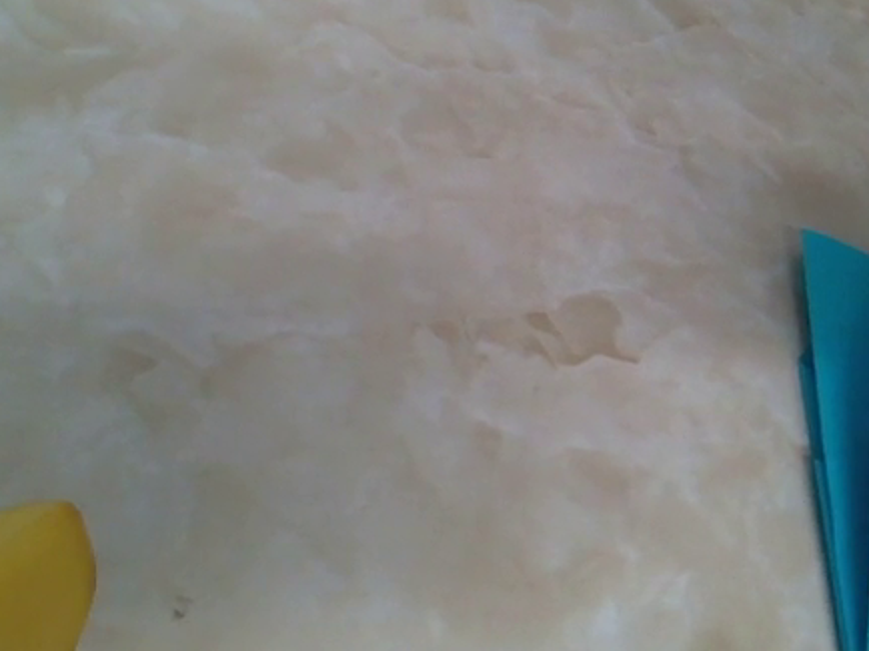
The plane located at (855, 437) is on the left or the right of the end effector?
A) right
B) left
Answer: A
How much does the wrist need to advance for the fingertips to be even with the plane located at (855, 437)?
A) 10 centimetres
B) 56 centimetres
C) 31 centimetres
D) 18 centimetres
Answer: D
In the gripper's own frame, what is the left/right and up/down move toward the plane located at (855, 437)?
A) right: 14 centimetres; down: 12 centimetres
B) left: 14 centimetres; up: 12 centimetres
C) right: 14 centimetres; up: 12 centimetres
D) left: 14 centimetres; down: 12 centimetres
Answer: A
